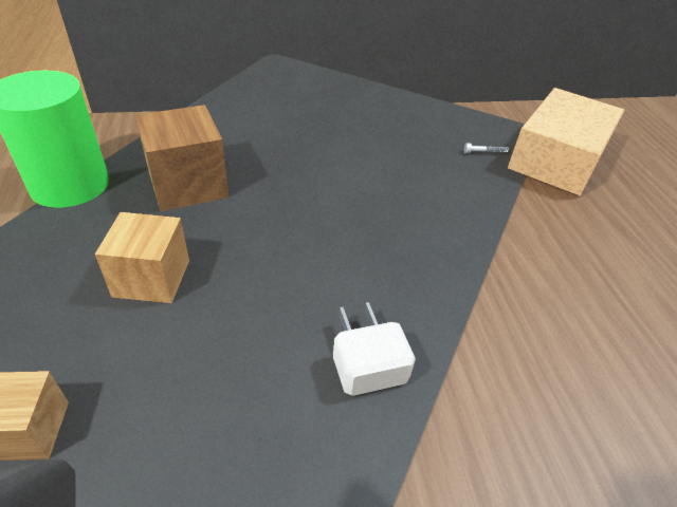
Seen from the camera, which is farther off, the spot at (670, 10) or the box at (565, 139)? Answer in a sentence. As for the spot at (670, 10) and the box at (565, 139), the farther away is the spot at (670, 10).
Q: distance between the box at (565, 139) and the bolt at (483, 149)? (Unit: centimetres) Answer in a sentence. The segment joining the box at (565, 139) and the bolt at (483, 149) has a length of 6 cm.
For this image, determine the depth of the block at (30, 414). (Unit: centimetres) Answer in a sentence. Relative to the camera, the block at (30, 414) sits at a depth of 18 cm.
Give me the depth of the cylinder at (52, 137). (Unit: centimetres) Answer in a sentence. Seen from the camera, the cylinder at (52, 137) lies at a depth of 26 cm.
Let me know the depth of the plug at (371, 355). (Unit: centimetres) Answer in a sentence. In camera coordinates, the plug at (371, 355) has a depth of 21 cm.
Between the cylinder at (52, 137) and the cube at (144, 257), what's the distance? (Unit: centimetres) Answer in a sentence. The Euclidean distance from the cylinder at (52, 137) to the cube at (144, 257) measures 10 cm.
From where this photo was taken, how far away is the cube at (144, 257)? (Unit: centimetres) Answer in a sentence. Measured from the camera, the cube at (144, 257) is 23 cm away.
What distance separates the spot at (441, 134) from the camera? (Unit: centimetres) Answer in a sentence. The depth of the spot at (441, 134) is 38 cm.
